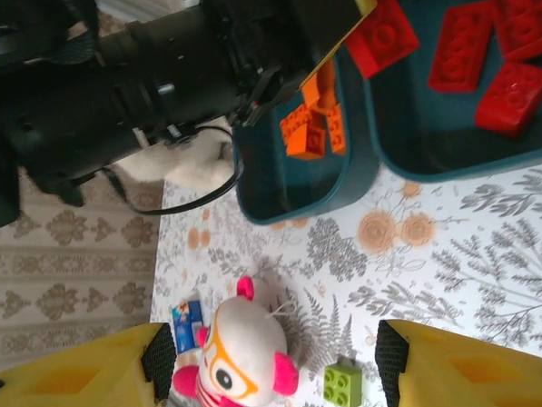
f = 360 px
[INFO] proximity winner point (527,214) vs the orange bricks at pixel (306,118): point (527,214)
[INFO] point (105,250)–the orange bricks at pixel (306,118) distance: 53.5 centimeters
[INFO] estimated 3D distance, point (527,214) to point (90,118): 28.6 centimeters
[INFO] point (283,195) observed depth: 44.4 centimeters
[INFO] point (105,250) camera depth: 72.3 centimeters
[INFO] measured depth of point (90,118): 15.5 centimeters
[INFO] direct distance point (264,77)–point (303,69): 2.6 centimeters
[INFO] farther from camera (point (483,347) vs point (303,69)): point (303,69)
